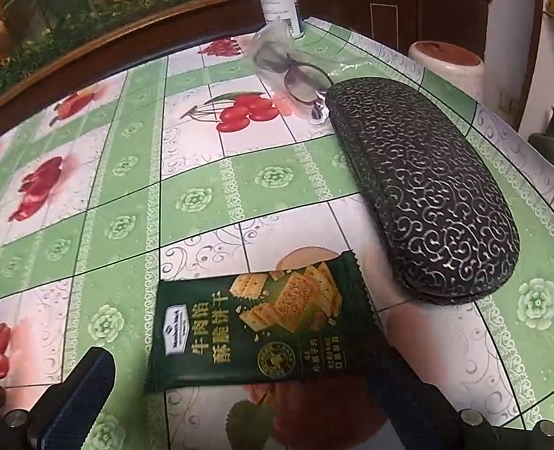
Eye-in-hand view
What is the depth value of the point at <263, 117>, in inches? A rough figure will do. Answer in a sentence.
The z-distance from the camera to the point at <263, 117> is 9 inches.
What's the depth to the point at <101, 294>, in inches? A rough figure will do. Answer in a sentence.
The camera depth at the point at <101, 294> is 6 inches.
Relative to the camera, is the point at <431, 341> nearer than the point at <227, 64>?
yes
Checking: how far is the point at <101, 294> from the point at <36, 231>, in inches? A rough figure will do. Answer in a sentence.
A string stretched from the point at <101, 294> to the point at <36, 231> would measure 4 inches.
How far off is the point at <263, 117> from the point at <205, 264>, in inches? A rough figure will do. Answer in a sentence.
The point at <263, 117> lies at a distance from the point at <205, 264> of about 5 inches.
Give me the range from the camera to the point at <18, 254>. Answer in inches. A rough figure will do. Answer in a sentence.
The camera sees the point at <18, 254> at a depth of 7 inches.
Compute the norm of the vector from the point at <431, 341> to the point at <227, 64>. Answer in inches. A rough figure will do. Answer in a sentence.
The straight-line distance between the point at <431, 341> and the point at <227, 64> is 13 inches.
